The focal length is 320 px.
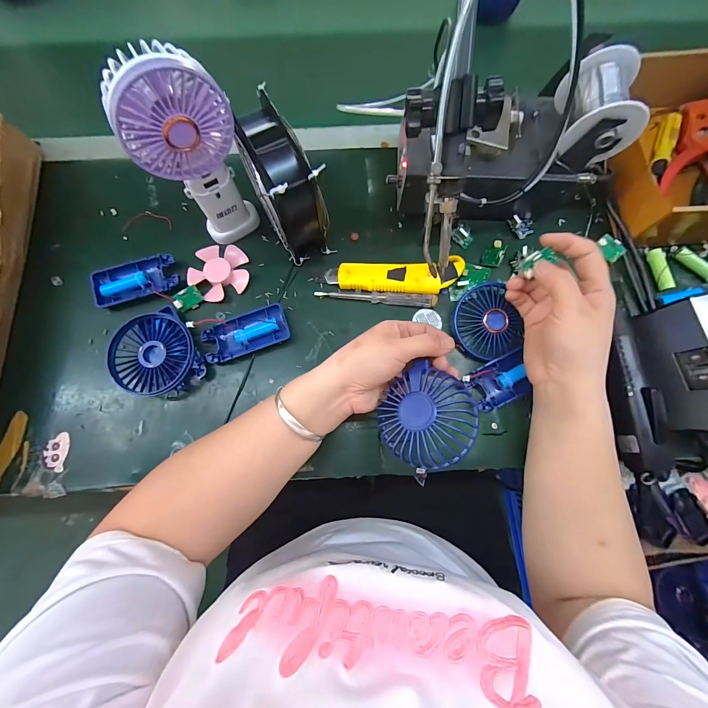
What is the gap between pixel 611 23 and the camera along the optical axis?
2.415 ft

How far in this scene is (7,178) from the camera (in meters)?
0.355

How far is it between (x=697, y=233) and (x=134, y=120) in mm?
615

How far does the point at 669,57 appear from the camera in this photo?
42.3 cm

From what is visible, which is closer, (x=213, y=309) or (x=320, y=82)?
(x=213, y=309)

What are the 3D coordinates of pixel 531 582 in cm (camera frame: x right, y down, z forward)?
(18.3, 23.6, 32.8)

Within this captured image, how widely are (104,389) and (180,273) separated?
15.3 centimetres

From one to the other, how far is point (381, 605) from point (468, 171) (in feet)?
1.296

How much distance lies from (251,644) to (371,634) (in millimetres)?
77

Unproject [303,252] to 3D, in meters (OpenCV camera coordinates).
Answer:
(-0.060, -0.122, 0.381)

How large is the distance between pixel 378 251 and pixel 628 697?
0.401 metres

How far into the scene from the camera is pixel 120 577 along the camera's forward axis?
0.717 ft

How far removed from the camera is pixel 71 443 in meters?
0.336

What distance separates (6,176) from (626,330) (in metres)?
0.698

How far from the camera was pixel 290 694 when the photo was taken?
17.0 centimetres

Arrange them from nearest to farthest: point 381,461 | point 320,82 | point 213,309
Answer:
point 381,461 → point 213,309 → point 320,82

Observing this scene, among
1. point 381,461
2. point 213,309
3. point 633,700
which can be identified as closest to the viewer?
point 633,700

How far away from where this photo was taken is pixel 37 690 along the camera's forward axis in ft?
0.502

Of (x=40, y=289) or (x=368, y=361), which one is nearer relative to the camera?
(x=368, y=361)

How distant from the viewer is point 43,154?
1.345 feet

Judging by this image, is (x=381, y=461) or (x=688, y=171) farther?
(x=688, y=171)

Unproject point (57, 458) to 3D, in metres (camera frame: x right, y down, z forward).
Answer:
(-0.310, 0.109, 0.331)

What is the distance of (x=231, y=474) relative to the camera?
0.915ft
